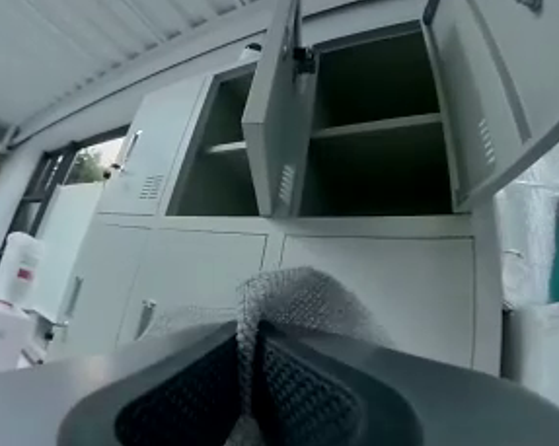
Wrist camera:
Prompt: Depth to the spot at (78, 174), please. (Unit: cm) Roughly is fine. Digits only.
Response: 263

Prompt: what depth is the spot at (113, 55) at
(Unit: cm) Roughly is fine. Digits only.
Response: 198

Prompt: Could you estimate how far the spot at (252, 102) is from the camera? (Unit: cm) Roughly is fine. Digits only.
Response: 26

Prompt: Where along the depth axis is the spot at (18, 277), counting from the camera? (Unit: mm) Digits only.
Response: 1427

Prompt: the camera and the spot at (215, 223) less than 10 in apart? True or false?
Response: False

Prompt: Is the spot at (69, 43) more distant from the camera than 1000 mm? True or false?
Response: True

